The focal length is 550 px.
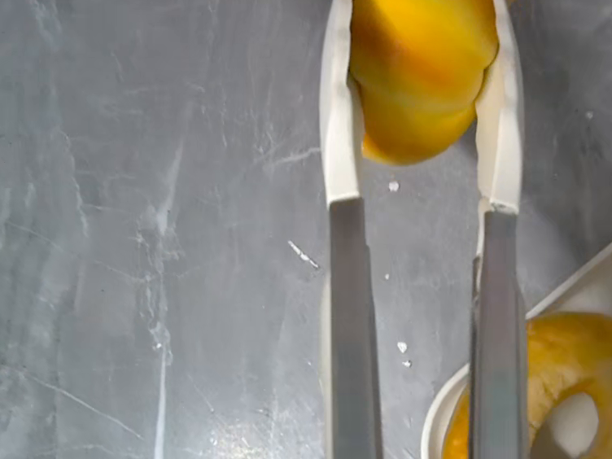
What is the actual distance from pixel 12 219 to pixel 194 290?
0.359 feet

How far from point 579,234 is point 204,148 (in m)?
0.185

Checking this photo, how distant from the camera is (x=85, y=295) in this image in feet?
0.967

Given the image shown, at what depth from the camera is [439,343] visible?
9.03 inches

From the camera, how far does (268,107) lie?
29.0cm

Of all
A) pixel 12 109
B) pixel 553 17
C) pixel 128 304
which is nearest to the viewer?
pixel 553 17

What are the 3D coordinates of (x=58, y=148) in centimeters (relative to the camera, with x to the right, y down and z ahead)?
(-12.2, -3.7, 32.4)

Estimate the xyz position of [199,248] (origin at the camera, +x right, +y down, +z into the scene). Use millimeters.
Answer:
(-47, 10, 281)

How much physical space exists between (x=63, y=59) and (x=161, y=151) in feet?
0.269

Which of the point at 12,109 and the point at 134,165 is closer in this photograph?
the point at 134,165

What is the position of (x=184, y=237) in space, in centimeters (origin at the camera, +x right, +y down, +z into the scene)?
(-5.5, 0.5, 28.5)

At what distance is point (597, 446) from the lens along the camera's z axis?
17.4cm

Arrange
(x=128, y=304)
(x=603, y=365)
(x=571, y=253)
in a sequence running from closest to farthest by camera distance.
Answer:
(x=603, y=365), (x=571, y=253), (x=128, y=304)

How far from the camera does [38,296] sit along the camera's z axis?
303 millimetres

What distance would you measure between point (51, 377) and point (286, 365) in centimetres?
11.8

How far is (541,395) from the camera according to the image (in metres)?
0.179

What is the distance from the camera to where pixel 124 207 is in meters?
0.301

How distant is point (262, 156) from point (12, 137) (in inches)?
5.55

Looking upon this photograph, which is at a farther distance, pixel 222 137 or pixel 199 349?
pixel 222 137

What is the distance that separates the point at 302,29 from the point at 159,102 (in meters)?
0.081

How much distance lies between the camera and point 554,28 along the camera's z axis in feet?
0.827

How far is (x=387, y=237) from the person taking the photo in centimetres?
25.1

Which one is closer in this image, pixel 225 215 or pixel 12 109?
pixel 225 215
